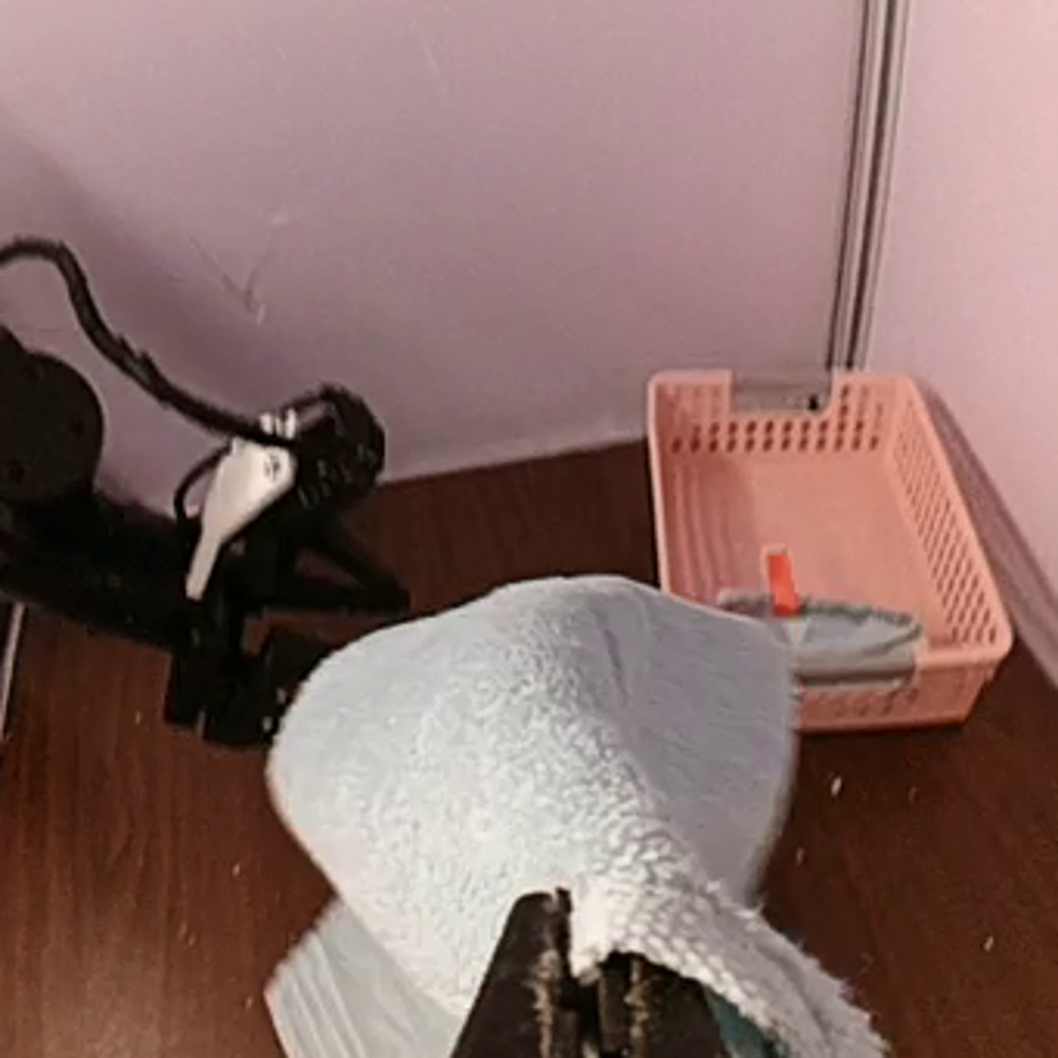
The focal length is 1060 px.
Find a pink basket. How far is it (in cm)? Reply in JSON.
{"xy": [839, 476], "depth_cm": 82.4}
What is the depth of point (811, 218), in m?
0.901
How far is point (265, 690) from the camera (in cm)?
38.8
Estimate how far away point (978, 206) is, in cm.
73.9
